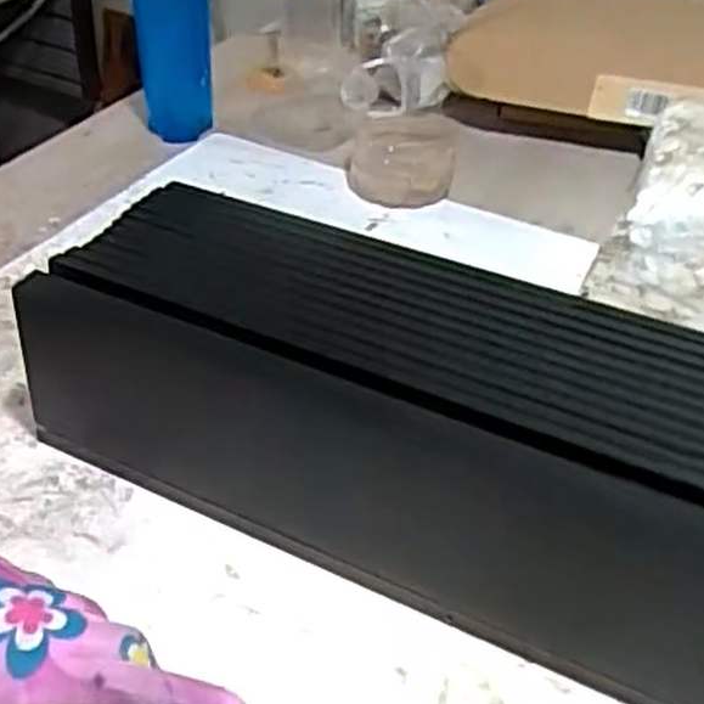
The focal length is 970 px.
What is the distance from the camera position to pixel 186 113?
4.029 feet

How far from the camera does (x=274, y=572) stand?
609 mm

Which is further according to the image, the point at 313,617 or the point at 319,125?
the point at 319,125

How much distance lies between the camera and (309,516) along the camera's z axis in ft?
2.21

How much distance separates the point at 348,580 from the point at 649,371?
219 millimetres

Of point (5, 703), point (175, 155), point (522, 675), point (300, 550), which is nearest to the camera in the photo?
point (5, 703)

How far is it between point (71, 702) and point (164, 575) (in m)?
0.27

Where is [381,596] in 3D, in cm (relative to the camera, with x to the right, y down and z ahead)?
(1.7, 14.9, 59.7)

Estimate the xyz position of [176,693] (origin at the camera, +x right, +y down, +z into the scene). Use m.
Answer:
(-0.064, 0.124, 0.349)

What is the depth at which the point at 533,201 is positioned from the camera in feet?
3.78

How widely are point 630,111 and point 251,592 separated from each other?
706mm

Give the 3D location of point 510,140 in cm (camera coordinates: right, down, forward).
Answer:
(18.9, -25.6, 118.6)

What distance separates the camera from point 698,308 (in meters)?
0.76

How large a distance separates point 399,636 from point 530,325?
0.669 feet

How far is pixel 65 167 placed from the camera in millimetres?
1191

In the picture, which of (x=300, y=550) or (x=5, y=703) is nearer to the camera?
(x=5, y=703)

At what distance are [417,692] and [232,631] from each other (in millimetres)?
114

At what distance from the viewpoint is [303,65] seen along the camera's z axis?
128.6 cm

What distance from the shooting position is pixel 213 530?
0.63 meters

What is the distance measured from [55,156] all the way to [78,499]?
681 millimetres

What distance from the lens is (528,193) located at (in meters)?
1.16

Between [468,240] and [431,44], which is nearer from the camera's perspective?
[468,240]

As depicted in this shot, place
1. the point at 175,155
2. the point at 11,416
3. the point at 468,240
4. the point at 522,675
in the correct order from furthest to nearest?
1. the point at 175,155
2. the point at 468,240
3. the point at 11,416
4. the point at 522,675
